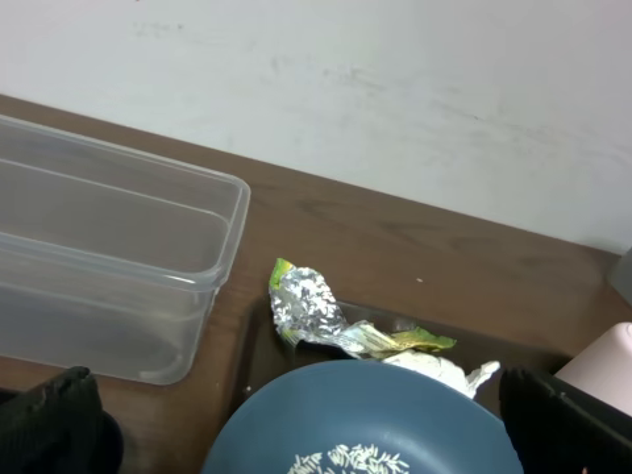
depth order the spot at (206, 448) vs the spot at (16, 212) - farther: the spot at (16, 212)
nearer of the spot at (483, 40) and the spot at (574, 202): the spot at (483, 40)
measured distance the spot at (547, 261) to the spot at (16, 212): 24 inches
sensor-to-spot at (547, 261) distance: 24 inches
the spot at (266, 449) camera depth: 9 inches
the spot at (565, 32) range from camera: 21 inches
